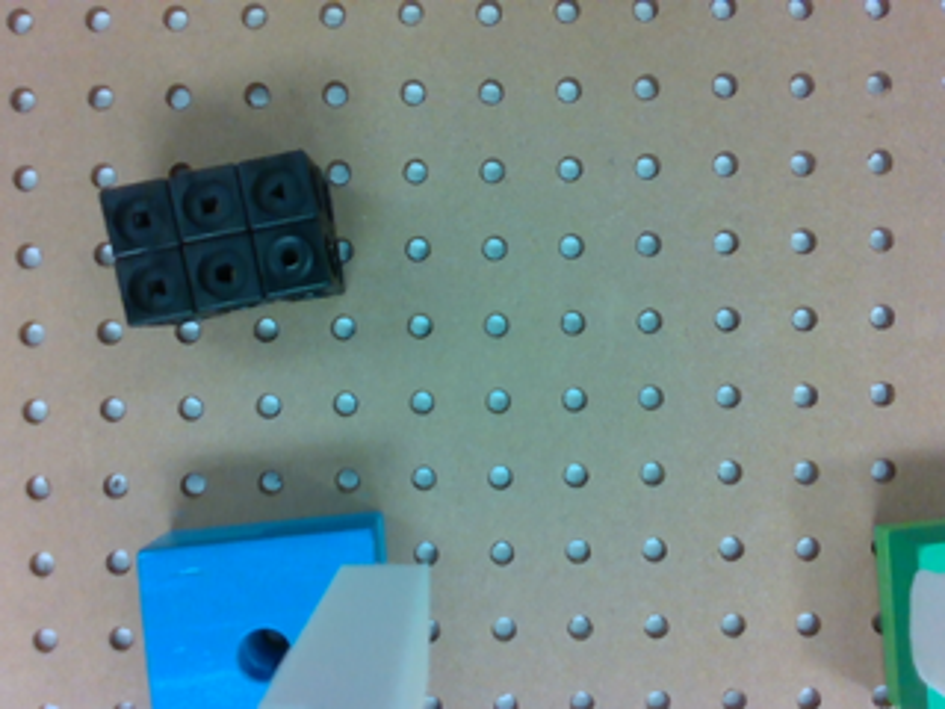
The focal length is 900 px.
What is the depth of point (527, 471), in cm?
29.8
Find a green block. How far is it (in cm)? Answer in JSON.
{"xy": [896, 621], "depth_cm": 28.9}
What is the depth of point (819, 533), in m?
0.299
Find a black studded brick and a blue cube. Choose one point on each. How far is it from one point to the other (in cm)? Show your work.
Black studded brick: at (220, 240), depth ≈ 26.6 cm
Blue cube: at (222, 612), depth ≈ 27.4 cm
Difference in the image plane ≈ 11.1 cm
Depth difference = 27.4 − 26.6 = 0.8 cm
Straight-line distance = √(difference in the image plane² + depth difference²) = √(11.1² + 0.8²) = 11.1 cm
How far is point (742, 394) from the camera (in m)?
0.298
